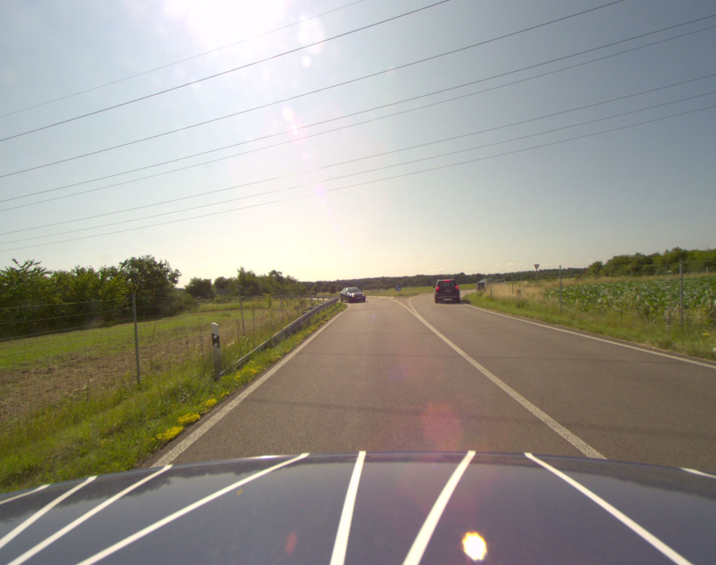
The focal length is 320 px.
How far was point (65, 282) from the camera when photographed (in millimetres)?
29939

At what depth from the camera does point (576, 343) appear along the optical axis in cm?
817

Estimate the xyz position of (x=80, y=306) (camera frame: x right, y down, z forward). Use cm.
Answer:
(-2537, 218, 3004)

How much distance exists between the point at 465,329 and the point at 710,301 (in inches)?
355

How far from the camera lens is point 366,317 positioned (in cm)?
1715

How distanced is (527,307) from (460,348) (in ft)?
29.9

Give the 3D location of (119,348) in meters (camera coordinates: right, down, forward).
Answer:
(-12.75, 3.55, 17.48)

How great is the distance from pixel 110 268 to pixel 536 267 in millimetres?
52650

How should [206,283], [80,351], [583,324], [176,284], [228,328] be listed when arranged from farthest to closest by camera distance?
[206,283] → [176,284] → [228,328] → [80,351] → [583,324]

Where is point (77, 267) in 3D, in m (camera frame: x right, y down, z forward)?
(-29.99, -1.54, 35.21)

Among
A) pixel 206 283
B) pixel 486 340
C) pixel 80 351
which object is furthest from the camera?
pixel 206 283

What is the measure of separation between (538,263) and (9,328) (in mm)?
54782

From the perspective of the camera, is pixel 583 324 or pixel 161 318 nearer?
pixel 583 324

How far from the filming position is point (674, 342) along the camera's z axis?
753 centimetres

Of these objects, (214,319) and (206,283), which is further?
(206,283)

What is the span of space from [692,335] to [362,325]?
31.5 feet

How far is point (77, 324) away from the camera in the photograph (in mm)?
30404

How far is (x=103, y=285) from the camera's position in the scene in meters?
33.2

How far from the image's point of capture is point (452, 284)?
2155 cm

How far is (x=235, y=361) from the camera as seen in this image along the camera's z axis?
6.72m

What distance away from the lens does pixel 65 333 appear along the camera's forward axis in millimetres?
26178

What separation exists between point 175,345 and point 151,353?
2019 mm

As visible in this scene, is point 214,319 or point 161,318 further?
point 161,318
